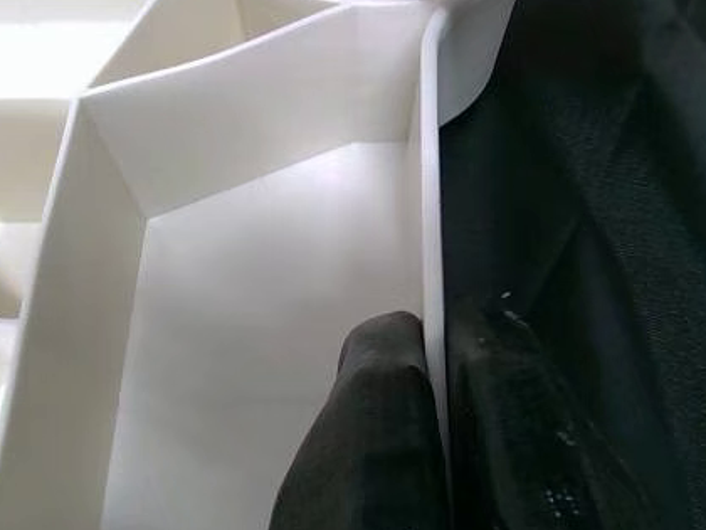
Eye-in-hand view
How much distance separates the camera from the surface at (306,485)?
A: 27 cm
B: 6 cm
C: 3 cm
D: 13 cm
B

please estimate depth for the surface at (27,333)
A: 32 cm
B: 6 cm
C: 18 cm
D: 11 cm
D

Between the surface at (242,202) and the surface at (27,333), how far is it?
A: 6 cm
B: 2 cm
C: 11 cm
D: 4 cm
A

Need depth of the surface at (271,159) from the camera.
A: 10 cm
B: 41 cm
C: 16 cm
D: 25 cm
C

